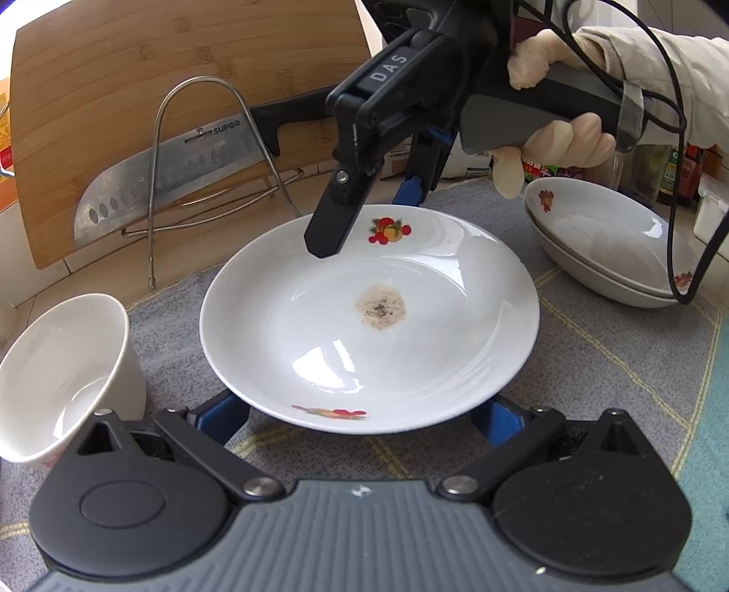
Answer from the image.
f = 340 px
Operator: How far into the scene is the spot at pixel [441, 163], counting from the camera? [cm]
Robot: 21.1 cm
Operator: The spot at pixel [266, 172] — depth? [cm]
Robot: 26.0 cm
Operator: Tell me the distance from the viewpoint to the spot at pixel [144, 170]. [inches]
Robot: 7.9 in
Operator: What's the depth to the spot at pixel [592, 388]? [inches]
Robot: 6.0 in
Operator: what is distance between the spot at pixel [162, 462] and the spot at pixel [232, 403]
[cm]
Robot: 5.4 cm
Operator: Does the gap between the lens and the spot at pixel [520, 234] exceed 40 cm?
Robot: No
